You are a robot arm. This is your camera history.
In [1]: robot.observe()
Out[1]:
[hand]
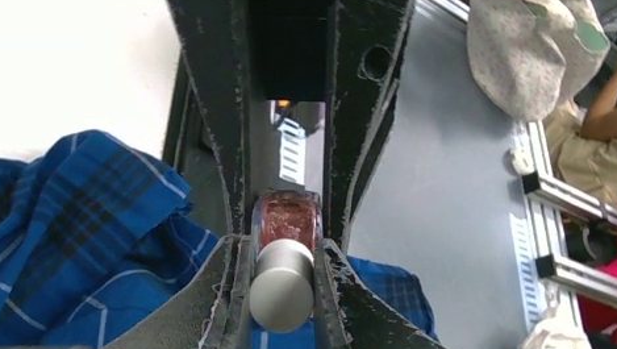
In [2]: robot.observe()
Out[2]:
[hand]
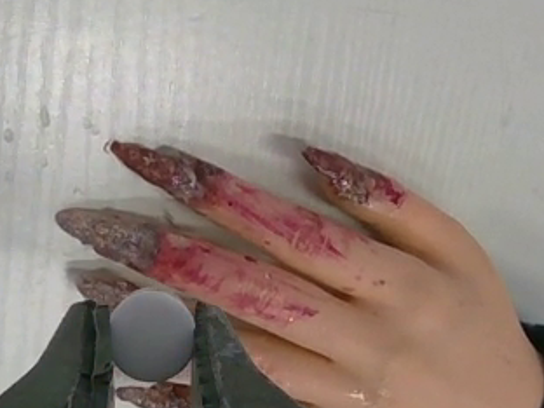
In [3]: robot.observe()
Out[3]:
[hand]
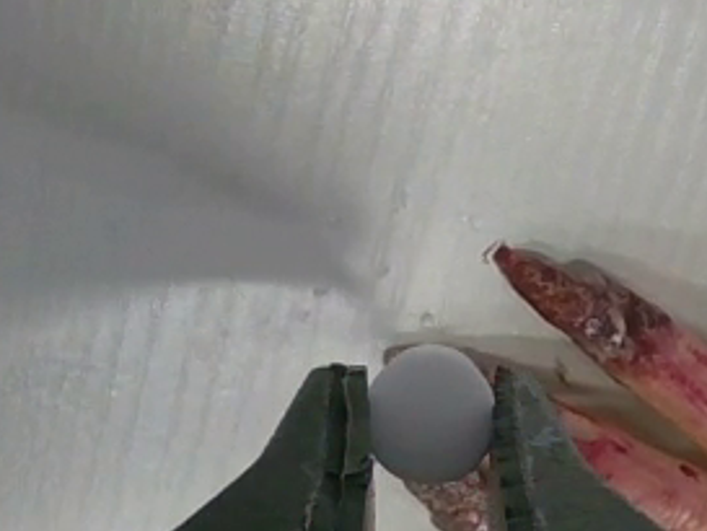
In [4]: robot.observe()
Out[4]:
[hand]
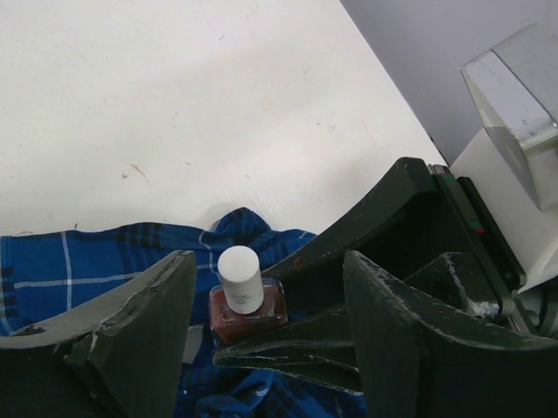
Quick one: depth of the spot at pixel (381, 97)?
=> 64.3 centimeters
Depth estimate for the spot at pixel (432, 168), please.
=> 16.5 centimeters
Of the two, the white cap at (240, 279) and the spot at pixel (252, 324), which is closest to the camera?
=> the white cap at (240, 279)
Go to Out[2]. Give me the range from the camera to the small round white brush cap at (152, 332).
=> 12.6 centimeters
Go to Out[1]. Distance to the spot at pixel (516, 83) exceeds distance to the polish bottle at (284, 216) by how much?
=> 64.3 centimeters
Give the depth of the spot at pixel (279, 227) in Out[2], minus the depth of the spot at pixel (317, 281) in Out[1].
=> 9.4 centimeters
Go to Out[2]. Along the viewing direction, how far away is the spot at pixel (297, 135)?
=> 23.7 centimeters
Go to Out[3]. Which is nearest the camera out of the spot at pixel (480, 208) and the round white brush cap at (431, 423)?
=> the round white brush cap at (431, 423)
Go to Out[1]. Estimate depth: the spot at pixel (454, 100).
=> 79.3 centimeters
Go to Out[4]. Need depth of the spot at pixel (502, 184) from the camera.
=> 14.1 centimeters
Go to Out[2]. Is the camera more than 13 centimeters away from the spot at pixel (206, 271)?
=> yes
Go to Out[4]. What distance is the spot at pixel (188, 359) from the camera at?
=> 35.0 centimeters
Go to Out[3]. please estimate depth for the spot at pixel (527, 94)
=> 17.0 centimeters
